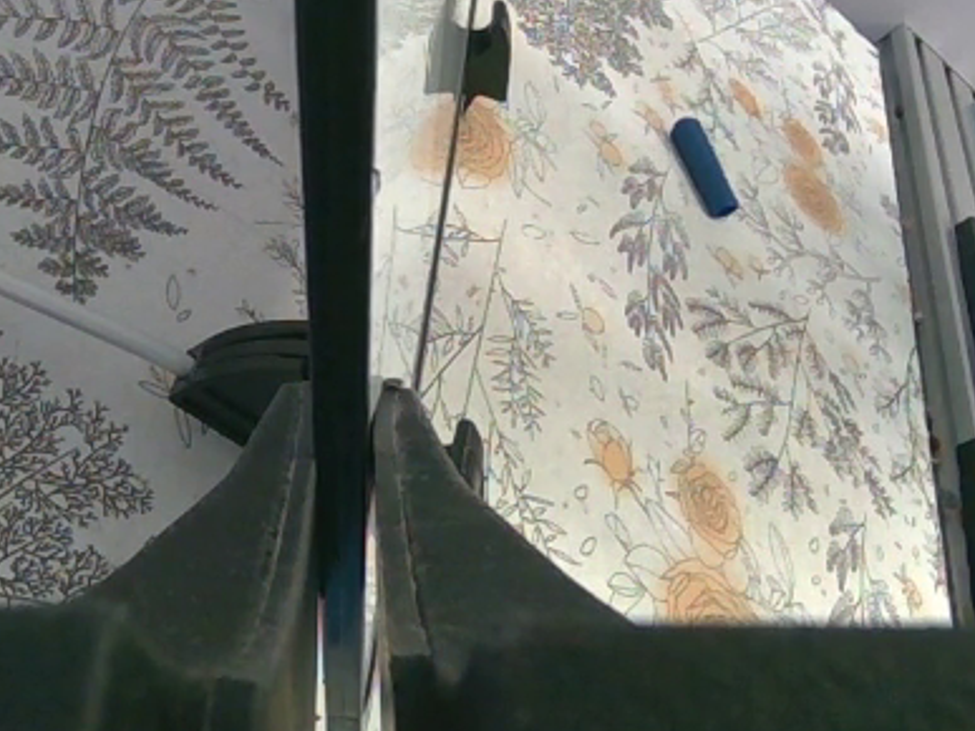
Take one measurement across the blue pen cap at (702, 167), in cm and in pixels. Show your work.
True size ≈ 4.6 cm
Edges: (678, 119), (727, 216)
Size in pixels = √((727 − 678)² + (216 − 119)²) = 109 px
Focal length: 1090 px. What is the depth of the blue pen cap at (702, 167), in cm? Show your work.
Depth = focal length × true size ÷ size in pixels = 1090 × 4.6 ÷ 109 = 46.0 cm
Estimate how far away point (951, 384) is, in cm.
46.8
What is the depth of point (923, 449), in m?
0.43
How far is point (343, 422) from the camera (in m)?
0.11
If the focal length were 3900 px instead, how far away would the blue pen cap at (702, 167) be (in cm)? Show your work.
Depth = focal length × true size ÷ size in pixels = 3900 × 4.6 ÷ 109 = 164.6 cm
